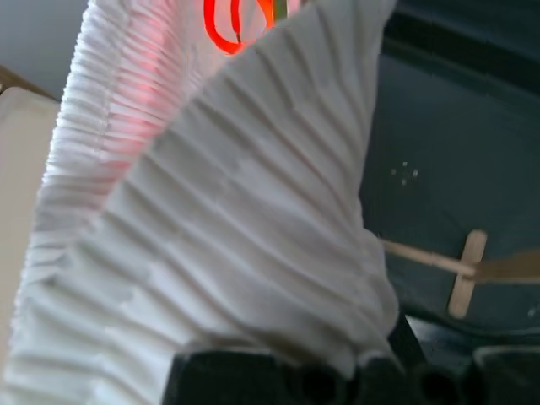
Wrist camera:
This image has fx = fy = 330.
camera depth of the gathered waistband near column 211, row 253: 0.07 m
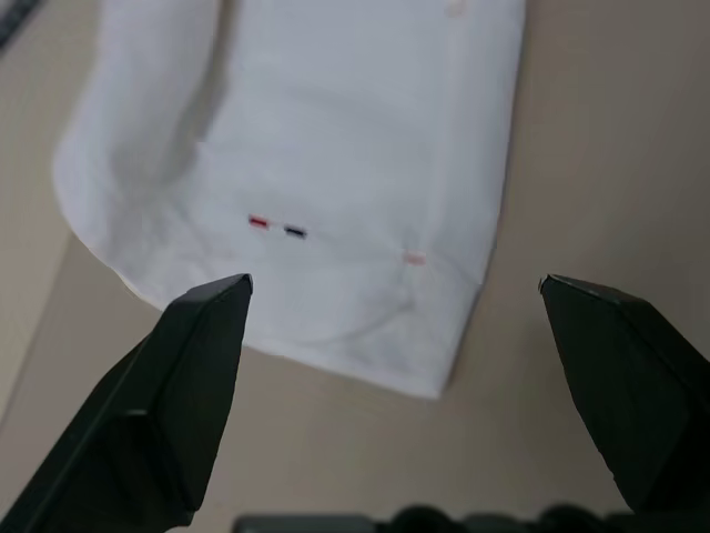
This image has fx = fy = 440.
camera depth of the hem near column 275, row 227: 0.21 m
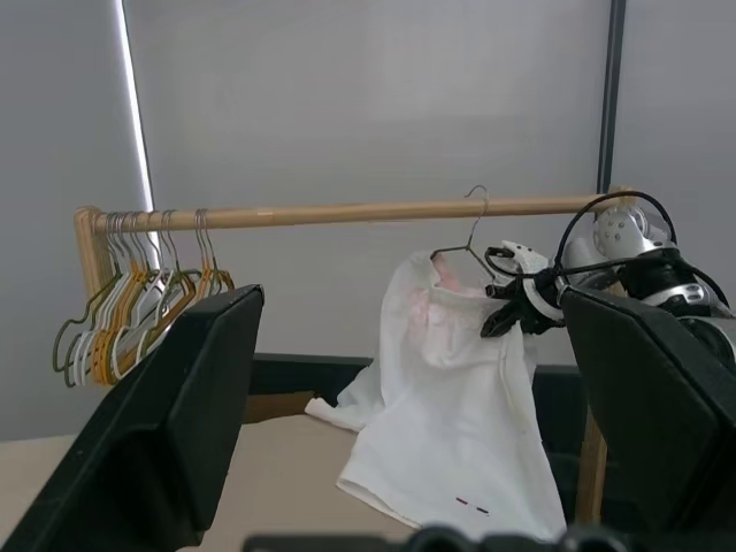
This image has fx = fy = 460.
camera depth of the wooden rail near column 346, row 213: 0.69 m
